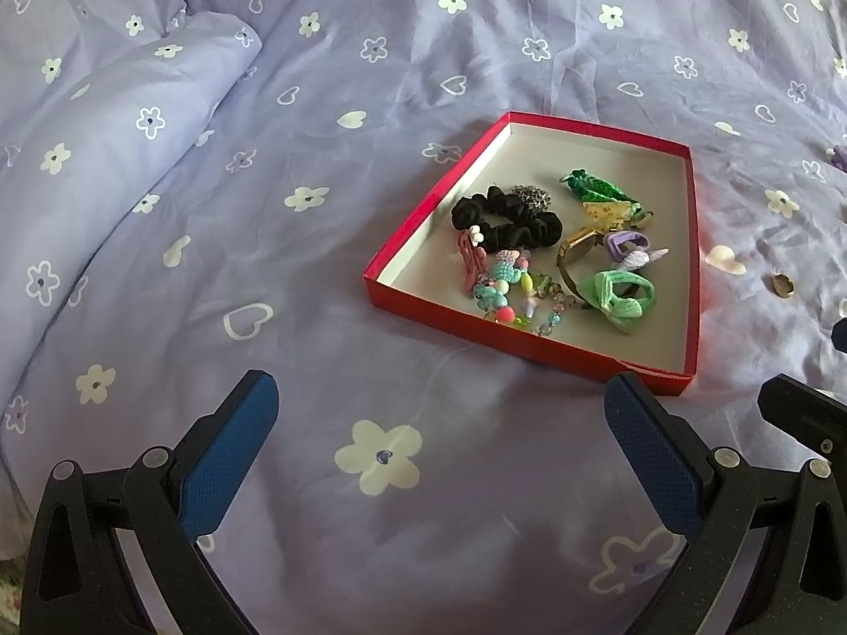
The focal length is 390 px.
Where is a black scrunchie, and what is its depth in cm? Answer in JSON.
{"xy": [531, 231], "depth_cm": 28.4}
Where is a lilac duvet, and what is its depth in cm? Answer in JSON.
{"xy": [208, 94], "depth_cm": 46.1}
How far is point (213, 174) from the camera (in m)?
0.405
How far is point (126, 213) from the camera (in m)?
0.354
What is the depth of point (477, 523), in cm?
14.3
